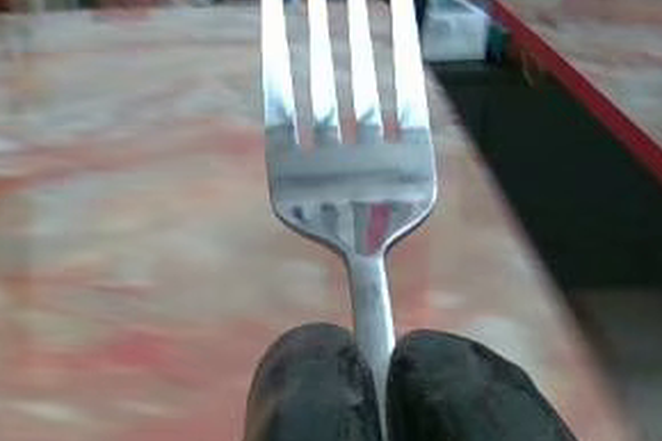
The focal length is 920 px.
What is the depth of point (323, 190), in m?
0.129
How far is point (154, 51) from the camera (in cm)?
76.8
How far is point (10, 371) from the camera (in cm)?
33.1
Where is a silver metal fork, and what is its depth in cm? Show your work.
Location: (345, 193)
Edge pixels: (267, 174), (433, 158)
Size in the image = sqrt((433 - 267)^2 + (174 - 158)^2) = 167 px
True size ≈ 2.4 cm
Depth = focal length * true size / size in the image = 920 * 2.4 / 167 = 13.2 cm
